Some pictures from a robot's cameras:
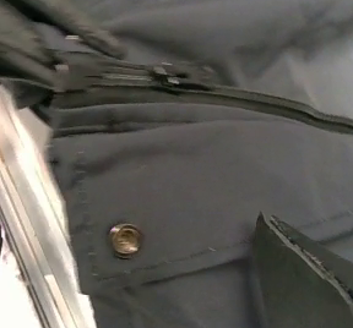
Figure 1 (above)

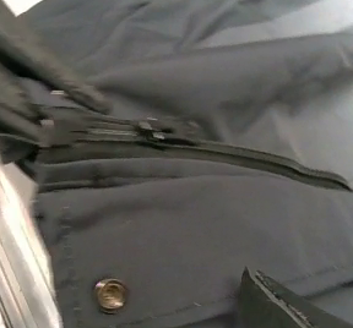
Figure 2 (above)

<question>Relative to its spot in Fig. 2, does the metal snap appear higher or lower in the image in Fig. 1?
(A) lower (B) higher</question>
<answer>(B)</answer>
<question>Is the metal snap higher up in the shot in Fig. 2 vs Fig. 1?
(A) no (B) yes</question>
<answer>(A)</answer>
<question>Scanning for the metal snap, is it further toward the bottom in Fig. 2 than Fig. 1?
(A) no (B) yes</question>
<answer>(B)</answer>
